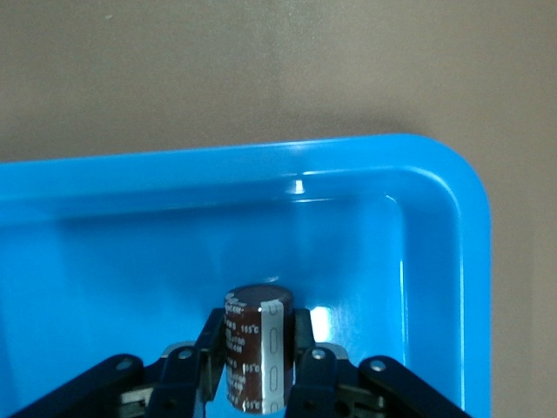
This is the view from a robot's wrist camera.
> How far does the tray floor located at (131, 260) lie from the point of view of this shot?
Roughly 154 millimetres.
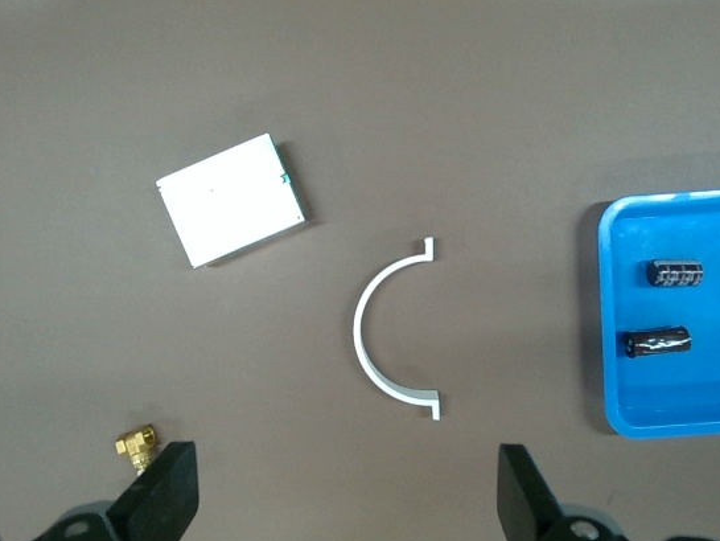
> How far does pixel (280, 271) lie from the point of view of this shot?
Roughly 581 millimetres.
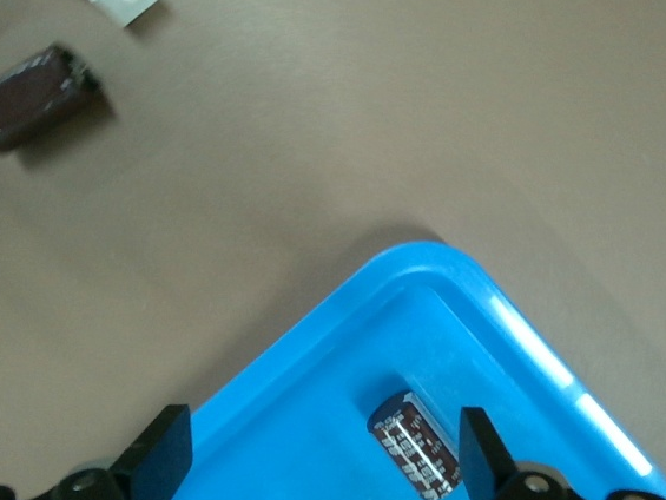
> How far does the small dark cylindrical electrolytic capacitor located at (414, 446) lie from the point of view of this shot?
Roughly 220 millimetres.
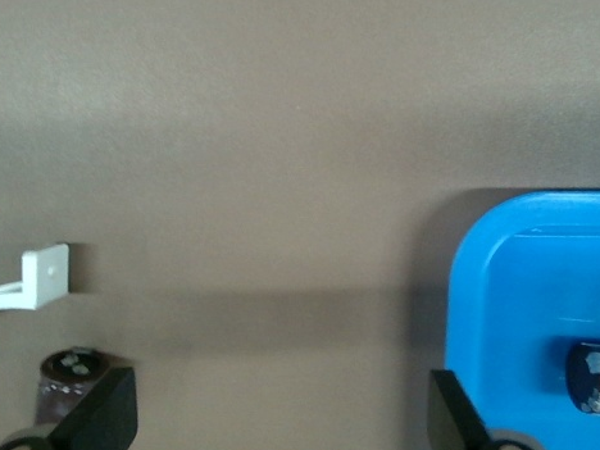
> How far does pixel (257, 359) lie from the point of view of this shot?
Roughly 246 millimetres.
